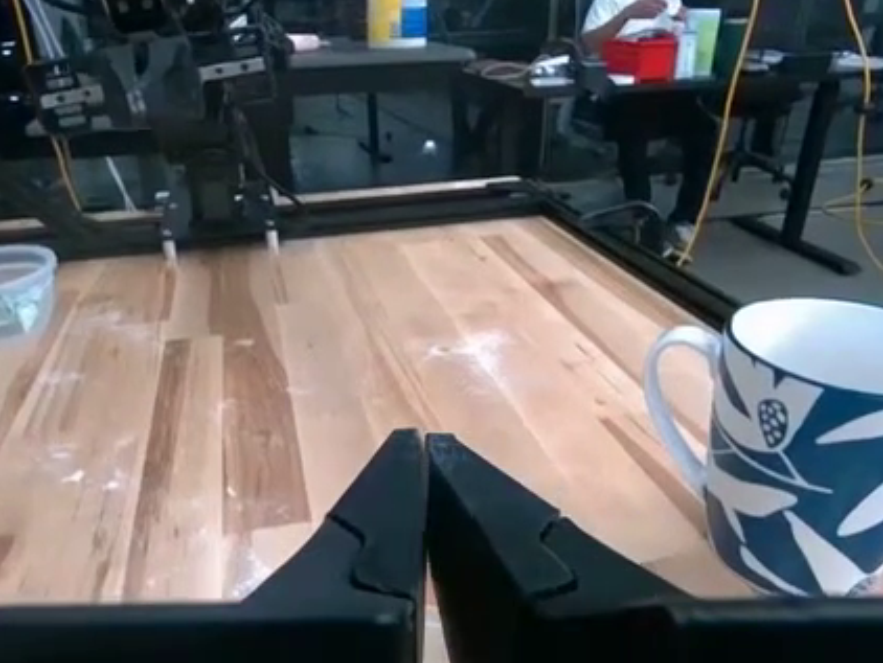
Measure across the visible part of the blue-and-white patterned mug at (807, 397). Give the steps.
Physical span ≈ 12.0 cm
Opposite edges: (721, 557), (858, 303)
Span in the image = √((858 − 721)² + (557 − 303)²) = 289 px
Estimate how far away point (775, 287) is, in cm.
266.3
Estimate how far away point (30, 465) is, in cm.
38.6
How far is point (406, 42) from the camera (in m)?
1.248
